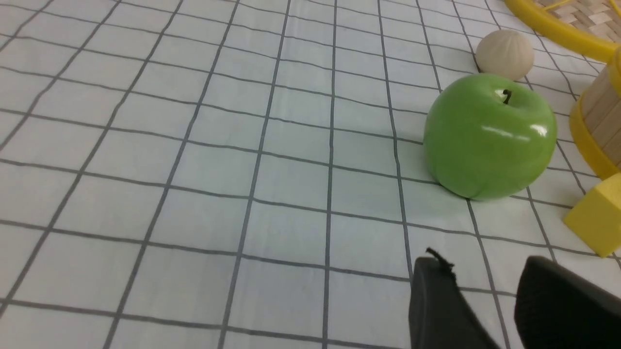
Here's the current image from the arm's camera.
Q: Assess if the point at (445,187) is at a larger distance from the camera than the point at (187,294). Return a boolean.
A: true
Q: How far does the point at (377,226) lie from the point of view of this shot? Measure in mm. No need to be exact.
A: 268 mm
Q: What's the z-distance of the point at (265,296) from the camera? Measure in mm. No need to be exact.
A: 223 mm
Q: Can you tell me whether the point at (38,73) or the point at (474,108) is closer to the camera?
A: the point at (474,108)
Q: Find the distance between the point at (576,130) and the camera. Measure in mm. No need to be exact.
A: 377 mm
